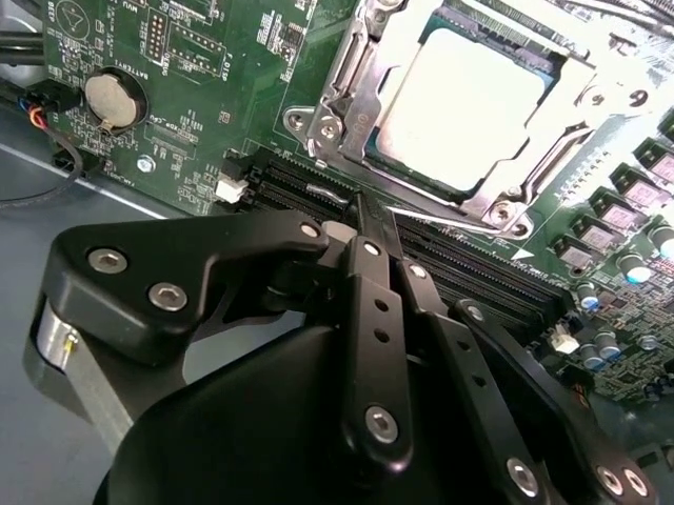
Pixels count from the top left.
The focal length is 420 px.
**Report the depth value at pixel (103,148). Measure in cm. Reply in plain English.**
It's roughly 17.7 cm from the lens.

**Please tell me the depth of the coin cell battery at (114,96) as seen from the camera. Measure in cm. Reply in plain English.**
Close to 15.4 cm.

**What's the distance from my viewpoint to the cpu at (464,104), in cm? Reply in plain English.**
I'd estimate 13.1 cm.

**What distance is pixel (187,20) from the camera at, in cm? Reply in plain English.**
I'd estimate 13.9 cm.

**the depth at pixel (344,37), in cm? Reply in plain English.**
It's 12.9 cm away.

